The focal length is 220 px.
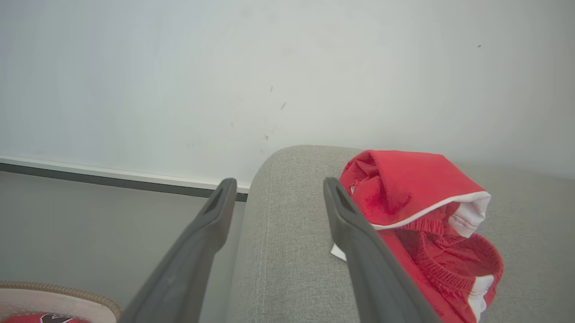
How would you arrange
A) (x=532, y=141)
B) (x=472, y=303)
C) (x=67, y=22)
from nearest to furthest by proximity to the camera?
(x=472, y=303), (x=67, y=22), (x=532, y=141)

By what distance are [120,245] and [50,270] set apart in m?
0.15

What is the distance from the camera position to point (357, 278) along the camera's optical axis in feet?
0.23

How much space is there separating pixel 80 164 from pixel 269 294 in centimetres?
74.6

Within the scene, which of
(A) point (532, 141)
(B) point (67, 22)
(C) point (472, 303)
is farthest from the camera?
(A) point (532, 141)

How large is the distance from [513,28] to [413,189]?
1.622ft

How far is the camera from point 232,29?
417mm

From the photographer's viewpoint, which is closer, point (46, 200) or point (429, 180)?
point (429, 180)

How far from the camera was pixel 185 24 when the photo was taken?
16.27 inches

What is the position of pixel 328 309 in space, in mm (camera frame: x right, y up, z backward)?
(36, -121, -198)

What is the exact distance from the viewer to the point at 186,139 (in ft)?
1.87

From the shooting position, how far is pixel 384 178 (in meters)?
0.20

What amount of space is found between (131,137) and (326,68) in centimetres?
52.4

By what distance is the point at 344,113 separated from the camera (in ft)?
1.70

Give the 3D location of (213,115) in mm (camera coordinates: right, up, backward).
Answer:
(-184, 152, -526)

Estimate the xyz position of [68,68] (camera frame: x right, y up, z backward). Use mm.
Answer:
(-498, 246, -462)

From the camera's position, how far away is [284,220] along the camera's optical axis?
284 mm

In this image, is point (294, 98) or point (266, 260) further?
point (294, 98)

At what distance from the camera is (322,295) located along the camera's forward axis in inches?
8.17

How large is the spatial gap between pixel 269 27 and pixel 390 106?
1.025ft

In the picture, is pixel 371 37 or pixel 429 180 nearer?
pixel 429 180

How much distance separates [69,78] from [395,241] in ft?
2.38

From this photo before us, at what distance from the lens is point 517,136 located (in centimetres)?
53.8
